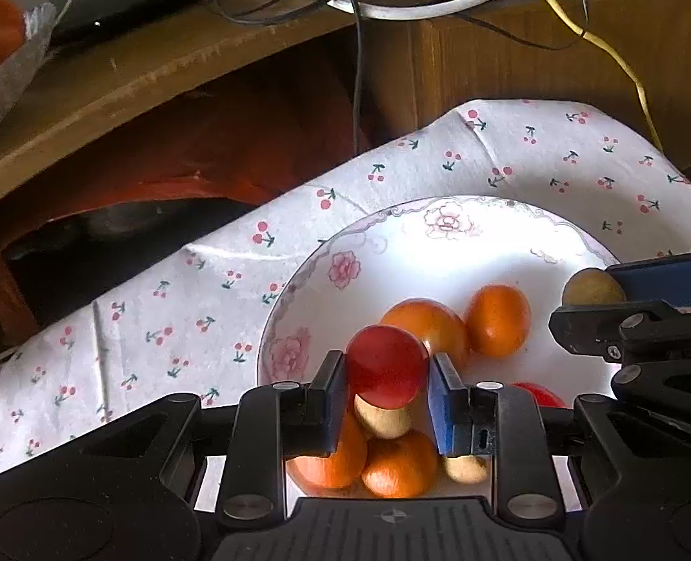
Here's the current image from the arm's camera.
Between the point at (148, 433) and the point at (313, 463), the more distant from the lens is the point at (313, 463).
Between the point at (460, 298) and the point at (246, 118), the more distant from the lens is the point at (246, 118).
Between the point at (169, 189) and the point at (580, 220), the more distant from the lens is the point at (169, 189).
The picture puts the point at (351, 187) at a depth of 29.3 centimetres.
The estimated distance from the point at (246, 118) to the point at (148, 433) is 30.9 centimetres.
